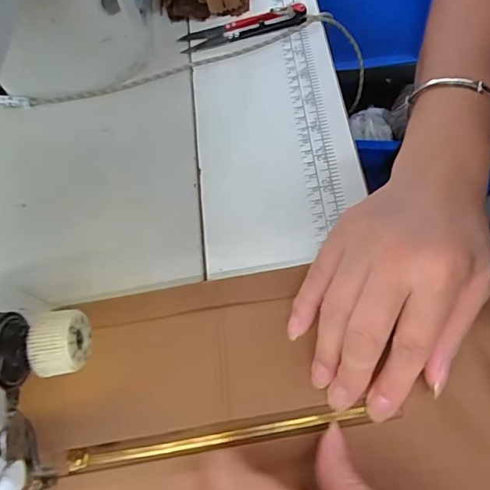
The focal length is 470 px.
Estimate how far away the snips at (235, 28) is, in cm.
39.4
